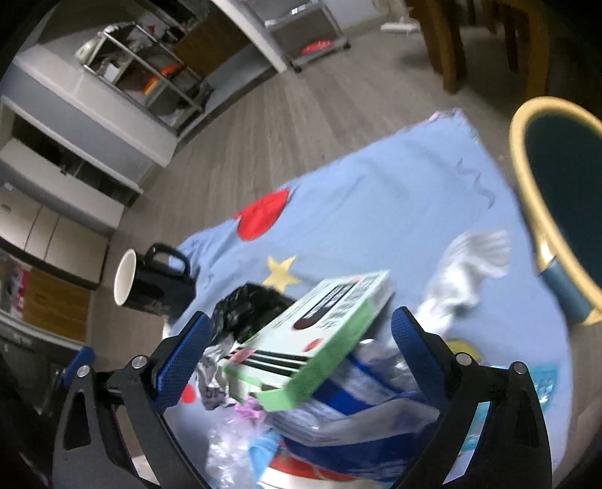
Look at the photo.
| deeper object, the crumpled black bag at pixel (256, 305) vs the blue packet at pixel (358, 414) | the crumpled black bag |
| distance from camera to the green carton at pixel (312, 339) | 12.0 cm |
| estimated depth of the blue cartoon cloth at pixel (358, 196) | 22.9 cm |
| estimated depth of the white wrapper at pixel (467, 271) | 10.6 cm |
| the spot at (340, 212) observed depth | 23.5 cm |
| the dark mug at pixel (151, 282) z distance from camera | 26.5 cm |
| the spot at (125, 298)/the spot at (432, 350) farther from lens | the spot at (125, 298) |
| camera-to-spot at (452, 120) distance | 22.2 cm |
